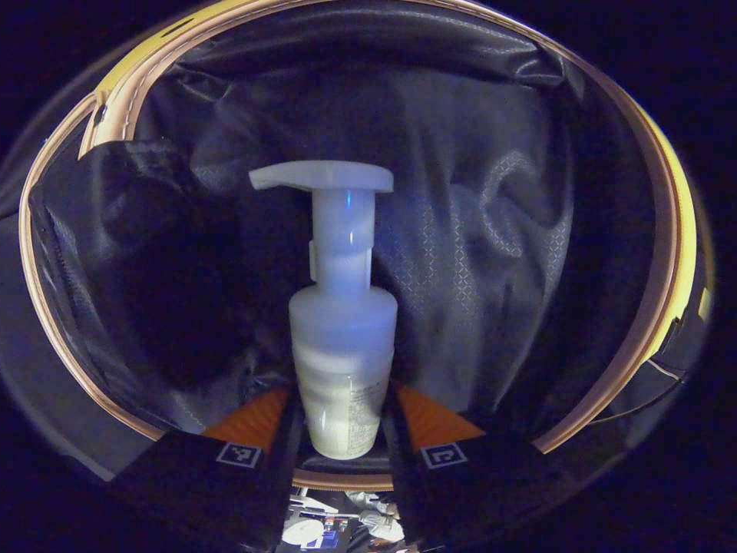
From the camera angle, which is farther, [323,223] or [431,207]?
[431,207]

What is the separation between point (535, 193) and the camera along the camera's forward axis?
103 millimetres

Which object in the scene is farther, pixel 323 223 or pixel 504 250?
pixel 504 250

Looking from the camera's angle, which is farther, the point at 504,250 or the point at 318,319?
the point at 504,250

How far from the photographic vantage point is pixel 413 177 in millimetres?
107

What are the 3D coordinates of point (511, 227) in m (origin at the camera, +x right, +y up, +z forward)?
(0.077, 0.029, 0.113)

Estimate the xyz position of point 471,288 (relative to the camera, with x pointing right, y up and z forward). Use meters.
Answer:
(0.057, -0.007, 0.126)

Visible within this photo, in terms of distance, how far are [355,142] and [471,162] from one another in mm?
58

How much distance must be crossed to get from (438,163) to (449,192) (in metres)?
0.02

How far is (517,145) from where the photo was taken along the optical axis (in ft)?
0.31

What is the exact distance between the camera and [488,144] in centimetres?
9.6

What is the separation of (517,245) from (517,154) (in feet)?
0.18

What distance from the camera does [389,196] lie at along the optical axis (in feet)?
0.36

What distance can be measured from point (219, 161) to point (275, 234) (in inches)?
2.11

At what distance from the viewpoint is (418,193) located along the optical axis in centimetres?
11.0

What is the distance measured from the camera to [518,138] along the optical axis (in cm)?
9.3

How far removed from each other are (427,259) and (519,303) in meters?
0.07

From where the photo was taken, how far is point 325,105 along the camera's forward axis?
0.09 meters

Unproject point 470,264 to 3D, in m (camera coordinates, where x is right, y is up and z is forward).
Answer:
(0.054, 0.007, 0.122)

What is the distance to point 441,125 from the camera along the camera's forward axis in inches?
3.71

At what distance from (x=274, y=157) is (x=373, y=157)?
4.7 centimetres
